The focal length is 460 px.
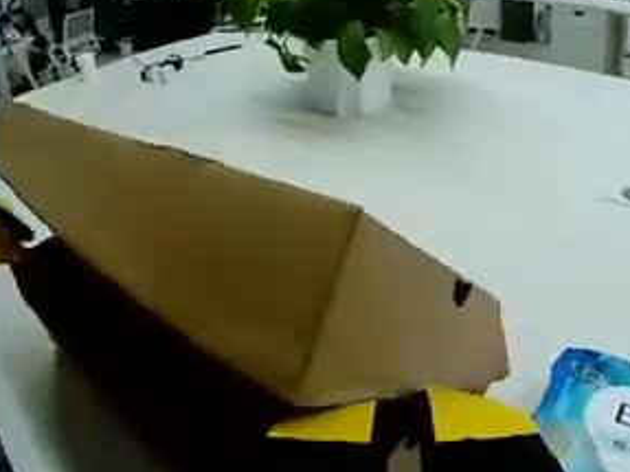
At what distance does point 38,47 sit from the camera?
4.52 metres

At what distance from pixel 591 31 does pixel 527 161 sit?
8.814ft

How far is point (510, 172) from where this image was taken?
50.8cm

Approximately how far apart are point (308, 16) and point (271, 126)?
0.18 meters

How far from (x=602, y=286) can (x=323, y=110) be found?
1.771ft

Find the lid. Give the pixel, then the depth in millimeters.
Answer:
[225, 251], 94 millimeters

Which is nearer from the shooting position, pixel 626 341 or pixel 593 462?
pixel 593 462

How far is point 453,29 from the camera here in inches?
24.18

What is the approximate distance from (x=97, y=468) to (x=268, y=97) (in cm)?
73.0

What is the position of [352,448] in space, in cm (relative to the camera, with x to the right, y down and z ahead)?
(0.6, 4.2, 8.5)

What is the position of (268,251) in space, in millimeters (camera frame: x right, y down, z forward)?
(-9, 3, 88)

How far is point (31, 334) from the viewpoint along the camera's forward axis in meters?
0.36

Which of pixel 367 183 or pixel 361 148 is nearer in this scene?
pixel 367 183

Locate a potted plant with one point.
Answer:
(352, 9)

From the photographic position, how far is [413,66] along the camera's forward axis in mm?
956

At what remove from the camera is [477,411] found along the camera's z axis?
9.5 cm

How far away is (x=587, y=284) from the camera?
33.3cm

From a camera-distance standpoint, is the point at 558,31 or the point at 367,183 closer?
the point at 367,183

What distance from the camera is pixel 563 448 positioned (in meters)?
0.19
